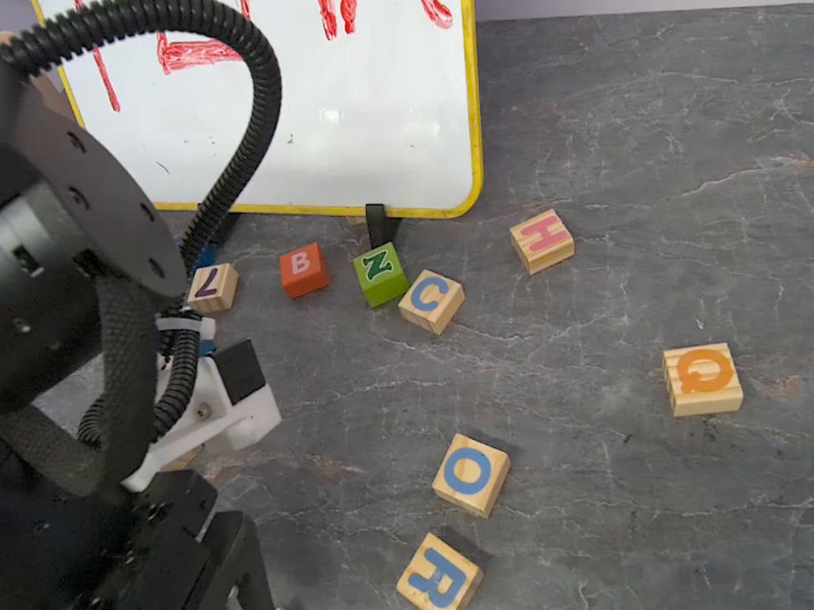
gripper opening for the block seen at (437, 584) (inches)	1.2
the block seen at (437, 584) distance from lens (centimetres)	26.5
